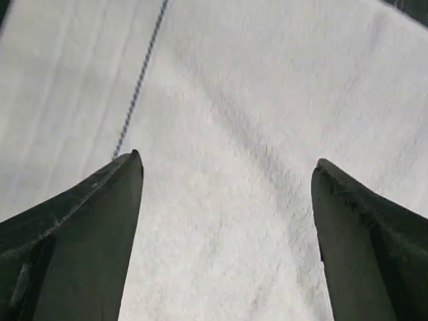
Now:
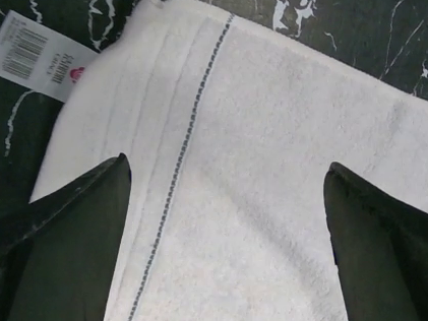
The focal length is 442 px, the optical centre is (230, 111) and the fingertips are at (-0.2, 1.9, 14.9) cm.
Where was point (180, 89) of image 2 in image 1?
out of view
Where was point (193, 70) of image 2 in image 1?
out of view
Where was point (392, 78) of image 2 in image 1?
out of view
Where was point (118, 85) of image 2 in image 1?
out of view
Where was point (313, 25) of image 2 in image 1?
out of view
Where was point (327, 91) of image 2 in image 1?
out of view
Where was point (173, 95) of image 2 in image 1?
out of view
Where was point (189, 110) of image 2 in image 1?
out of view
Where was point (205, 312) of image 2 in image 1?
[173, 224]
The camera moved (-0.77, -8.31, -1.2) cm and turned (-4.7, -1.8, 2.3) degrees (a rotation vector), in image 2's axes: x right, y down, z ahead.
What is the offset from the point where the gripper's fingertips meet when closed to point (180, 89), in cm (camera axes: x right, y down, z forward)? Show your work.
Same point in image 1: out of view, so can't triangulate
Estimated depth ≈ 23.1 cm
Right of the camera = (x - centre x) * depth / focal length = (180 - 230) * 23.1 / 442 = -2.6 cm
Down from the camera = (y - centre y) * depth / focal length = (89 - 111) * 23.1 / 442 = -1.1 cm
From the fingertips = (right, down, depth) - fingertips = (-2.6, -1.1, 23.1) - (-0.2, 1.9, 14.9) = (-2.4, -3.0, 8.2) cm
If I closed now, would that point be between the fingertips? no
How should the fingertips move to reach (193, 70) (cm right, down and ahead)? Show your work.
Same point in image 1: out of view, so can't triangulate
Estimated depth ≈ 23.1 cm
Right of the camera = (x - centre x) * depth / focal length = (193 - 230) * 23.1 / 442 = -1.9 cm
Down from the camera = (y - centre y) * depth / focal length = (70 - 111) * 23.1 / 442 = -2.1 cm
From the fingertips = (right, down, depth) - fingertips = (-1.9, -2.1, 23.1) - (-0.2, 1.9, 14.9) = (-1.7, -4.0, 8.2) cm
If I closed now, would that point be between the fingertips? no
